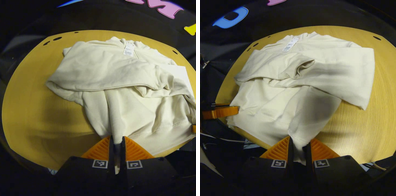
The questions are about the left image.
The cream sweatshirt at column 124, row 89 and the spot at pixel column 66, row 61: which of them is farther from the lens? The spot at pixel column 66, row 61.
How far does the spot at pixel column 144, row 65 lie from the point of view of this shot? Approximately 0.202 meters.
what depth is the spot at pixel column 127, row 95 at Approximately 0.181 meters.
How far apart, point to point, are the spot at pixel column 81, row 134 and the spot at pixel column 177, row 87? Approximately 0.296 meters.
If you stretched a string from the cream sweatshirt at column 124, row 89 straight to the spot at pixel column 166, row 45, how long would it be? Approximately 0.704 meters.
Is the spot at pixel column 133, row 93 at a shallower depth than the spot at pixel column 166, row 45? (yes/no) Yes.
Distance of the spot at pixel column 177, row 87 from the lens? Approximately 0.176 meters.
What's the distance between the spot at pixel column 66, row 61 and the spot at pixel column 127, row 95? Approximately 0.199 meters.
